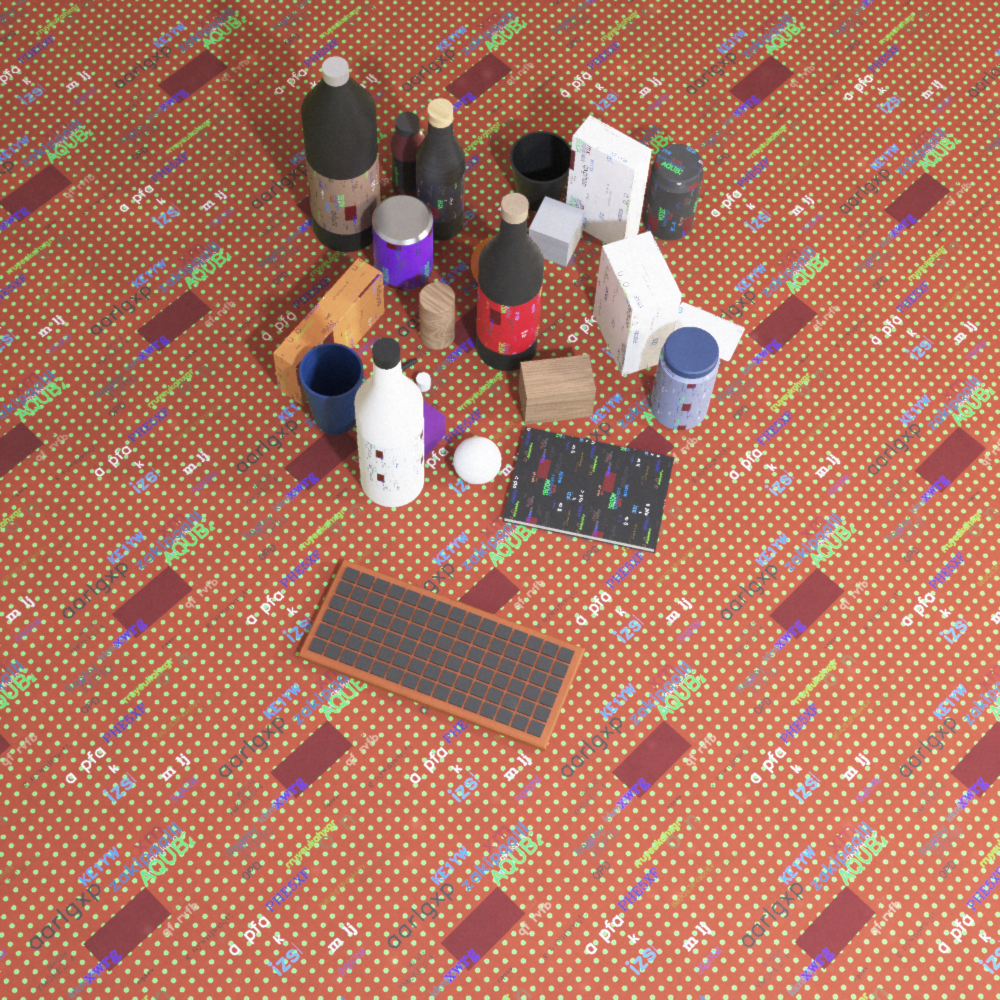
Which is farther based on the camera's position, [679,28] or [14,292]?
[679,28]

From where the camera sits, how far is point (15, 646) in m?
2.190

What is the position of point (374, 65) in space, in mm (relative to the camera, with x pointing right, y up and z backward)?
(-168, 582, -2573)

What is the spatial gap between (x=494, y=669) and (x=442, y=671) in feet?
0.194

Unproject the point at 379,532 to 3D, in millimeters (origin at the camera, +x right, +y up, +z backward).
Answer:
(-142, -38, -2267)

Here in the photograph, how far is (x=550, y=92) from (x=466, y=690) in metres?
0.863

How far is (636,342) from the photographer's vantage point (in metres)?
2.306

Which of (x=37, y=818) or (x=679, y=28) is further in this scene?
(x=679, y=28)

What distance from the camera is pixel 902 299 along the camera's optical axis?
2432mm

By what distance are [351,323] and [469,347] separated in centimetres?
15.5

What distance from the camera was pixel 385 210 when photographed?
233.7cm

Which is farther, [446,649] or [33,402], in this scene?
[33,402]

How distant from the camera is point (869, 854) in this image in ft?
6.923

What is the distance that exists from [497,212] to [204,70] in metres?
0.449

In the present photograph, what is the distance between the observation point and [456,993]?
2030mm

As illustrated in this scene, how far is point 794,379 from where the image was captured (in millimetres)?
2375

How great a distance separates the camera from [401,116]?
2374 mm
